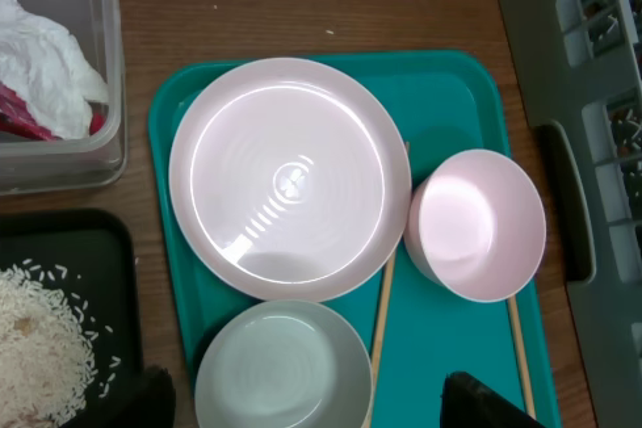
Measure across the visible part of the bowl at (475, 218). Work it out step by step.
Real size ~ 11.7 cm
Edge pixels: (428, 177), (529, 279)
Size in the image = sqrt((529 - 428)**2 + (279 - 177)**2) = 144 px
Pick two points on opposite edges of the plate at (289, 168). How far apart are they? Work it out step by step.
Real size ~ 18.6 cm
Edge pixels: (169, 173), (410, 184)
Size in the image = sqrt((410 - 169)**2 + (184 - 173)**2) = 241 px
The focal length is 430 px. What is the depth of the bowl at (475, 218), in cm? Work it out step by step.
Depth = focal length * real size / size in the image = 430 * 11.7 / 144 = 34.9 cm
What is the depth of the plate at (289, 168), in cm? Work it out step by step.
Depth = focal length * real size / size in the image = 430 * 18.6 / 241 = 33.2 cm
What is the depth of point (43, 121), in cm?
25.8
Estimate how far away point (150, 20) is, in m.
0.317
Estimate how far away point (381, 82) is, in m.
0.365
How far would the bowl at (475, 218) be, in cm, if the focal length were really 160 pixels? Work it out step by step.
Depth = focal length * real size / size in the image = 160 * 11.7 / 144 = 13.0 cm
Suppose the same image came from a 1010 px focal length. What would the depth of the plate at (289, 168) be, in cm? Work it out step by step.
Depth = focal length * real size / size in the image = 1010 * 18.6 / 241 = 78.0 cm
